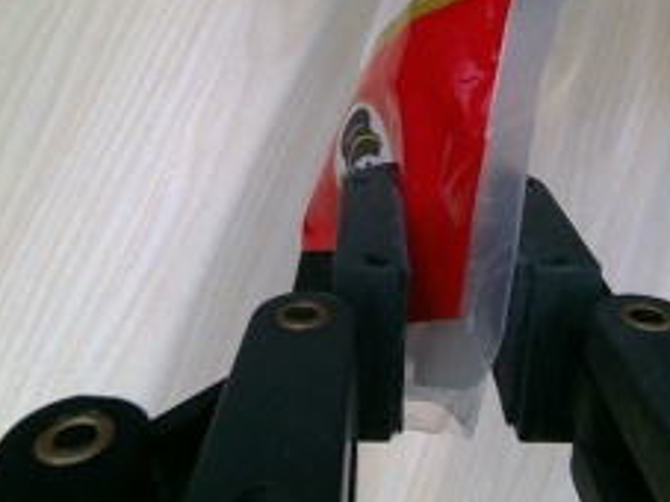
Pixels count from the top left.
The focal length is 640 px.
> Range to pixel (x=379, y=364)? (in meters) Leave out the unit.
0.09
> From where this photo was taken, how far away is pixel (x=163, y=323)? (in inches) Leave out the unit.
12
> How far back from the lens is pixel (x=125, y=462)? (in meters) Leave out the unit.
0.06
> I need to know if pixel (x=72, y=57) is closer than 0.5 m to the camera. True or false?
True
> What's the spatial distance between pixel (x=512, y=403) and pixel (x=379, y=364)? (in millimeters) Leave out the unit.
21
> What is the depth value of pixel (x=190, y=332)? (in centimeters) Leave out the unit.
31
